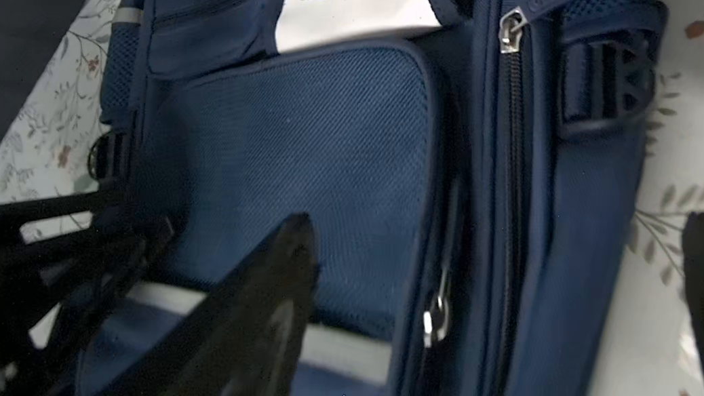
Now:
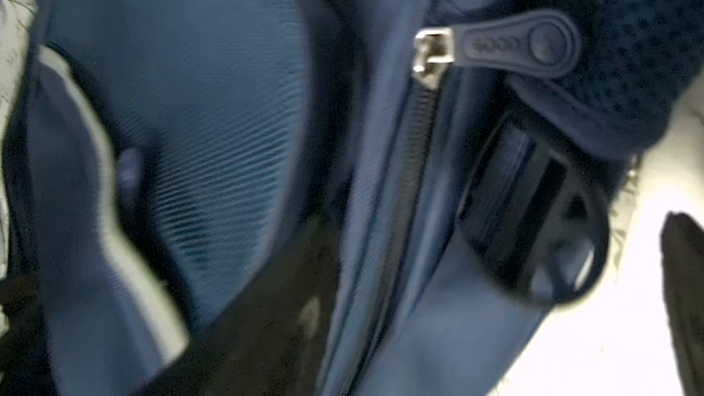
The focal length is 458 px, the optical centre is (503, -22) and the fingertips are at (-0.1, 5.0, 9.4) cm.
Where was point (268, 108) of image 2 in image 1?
[397, 122]
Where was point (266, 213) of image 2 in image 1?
[416, 192]
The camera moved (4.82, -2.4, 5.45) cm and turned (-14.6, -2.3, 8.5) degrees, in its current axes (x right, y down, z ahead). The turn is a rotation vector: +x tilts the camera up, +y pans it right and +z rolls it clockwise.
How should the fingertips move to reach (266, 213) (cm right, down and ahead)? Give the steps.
Match in image 1: (416, 192)
Lens distortion: small
Without the rotation = (416, 192) rotated by (14.6, 2.3, -8.5) degrees = (463, 70)
Disparity in x = 463 - 266 = 197 px
Pixels from centre = 463 - 503 = -40 px
Depth = (focal length × move right - pixels from centre × move ahead) / disparity = (458 × 4.82 - (-40) × 5.45) / 197 = (2207.56 - (-218)) / 197 = 2425.56 / 197 = 12.3 cm
Right of the camera ≈ -6.4 cm
Down from the camera ≈ 5.9 cm
Offset = (right, down, depth) - fingertips = (-6.4, 5.9, 12.3) - (-0.1, 5.0, 9.4) = (-6.3, 0.9, 2.9) cm
If I closed now, would that point be between the fingertips? no
